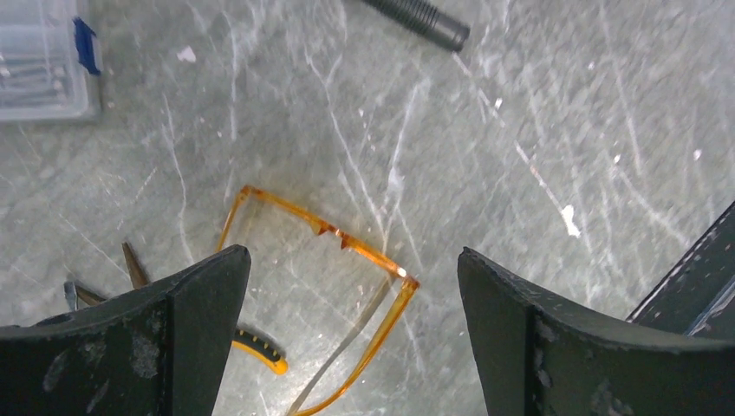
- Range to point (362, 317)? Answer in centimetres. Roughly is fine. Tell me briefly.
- Roughly 31 cm.
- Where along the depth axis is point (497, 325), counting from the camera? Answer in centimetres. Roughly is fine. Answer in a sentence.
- The camera is 10 cm from point (497, 325).
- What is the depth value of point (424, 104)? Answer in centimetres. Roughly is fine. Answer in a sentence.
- The camera is 32 cm from point (424, 104).
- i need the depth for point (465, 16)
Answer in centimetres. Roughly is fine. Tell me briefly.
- 33 cm or so.
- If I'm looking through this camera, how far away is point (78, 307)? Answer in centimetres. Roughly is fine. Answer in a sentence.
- I'd say 25 cm.
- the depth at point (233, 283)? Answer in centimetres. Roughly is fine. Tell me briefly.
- About 13 cm from the camera.
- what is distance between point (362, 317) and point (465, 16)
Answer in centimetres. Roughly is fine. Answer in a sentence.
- I'd say 28 cm.
